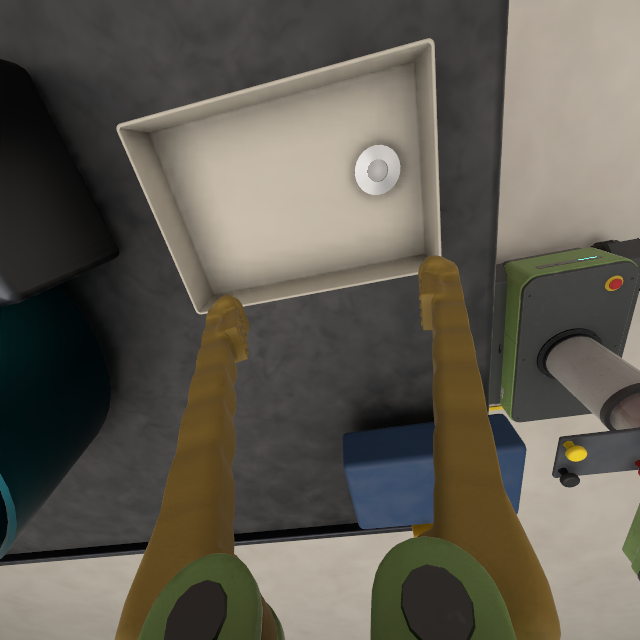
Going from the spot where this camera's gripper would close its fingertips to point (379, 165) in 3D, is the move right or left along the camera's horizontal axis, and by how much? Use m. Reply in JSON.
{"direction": "right", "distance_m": 0.053}

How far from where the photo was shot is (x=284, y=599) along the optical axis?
7.872 feet

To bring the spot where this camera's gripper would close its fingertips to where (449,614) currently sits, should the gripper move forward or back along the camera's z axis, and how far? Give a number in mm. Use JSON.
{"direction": "back", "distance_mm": 132}

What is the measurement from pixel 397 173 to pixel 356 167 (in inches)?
1.59

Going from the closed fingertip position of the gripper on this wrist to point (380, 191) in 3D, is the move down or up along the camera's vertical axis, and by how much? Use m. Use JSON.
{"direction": "up", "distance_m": 0.115}

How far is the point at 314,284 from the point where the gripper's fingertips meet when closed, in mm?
165

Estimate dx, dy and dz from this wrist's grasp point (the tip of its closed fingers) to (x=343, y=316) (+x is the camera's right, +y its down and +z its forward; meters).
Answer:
(0.024, 0.009, 0.213)

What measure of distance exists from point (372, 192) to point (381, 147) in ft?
0.130

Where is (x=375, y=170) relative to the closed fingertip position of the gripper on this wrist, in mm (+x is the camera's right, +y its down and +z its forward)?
(49, -133, 130)

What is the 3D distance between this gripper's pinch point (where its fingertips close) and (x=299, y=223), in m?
0.187

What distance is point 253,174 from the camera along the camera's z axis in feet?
1.027

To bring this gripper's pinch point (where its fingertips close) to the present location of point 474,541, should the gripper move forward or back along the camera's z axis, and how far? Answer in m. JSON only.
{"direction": "back", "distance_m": 0.124}

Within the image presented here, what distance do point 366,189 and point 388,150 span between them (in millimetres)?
39

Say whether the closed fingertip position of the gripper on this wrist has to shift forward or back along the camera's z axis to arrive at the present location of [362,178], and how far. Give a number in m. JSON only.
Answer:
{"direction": "forward", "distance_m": 0.129}

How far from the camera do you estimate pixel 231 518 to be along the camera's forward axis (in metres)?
0.073

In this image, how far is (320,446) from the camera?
19.50 inches

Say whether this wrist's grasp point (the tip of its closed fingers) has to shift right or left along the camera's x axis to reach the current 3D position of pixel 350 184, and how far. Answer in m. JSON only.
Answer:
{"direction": "right", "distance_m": 0.026}

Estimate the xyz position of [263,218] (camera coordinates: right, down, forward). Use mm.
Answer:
(-61, -110, 333)

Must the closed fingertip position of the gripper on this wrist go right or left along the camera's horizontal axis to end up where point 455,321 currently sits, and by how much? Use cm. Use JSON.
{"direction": "right", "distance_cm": 4.2}

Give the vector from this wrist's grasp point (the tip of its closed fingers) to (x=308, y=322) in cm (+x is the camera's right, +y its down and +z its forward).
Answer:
(-2.0, 1.7, 21.9)
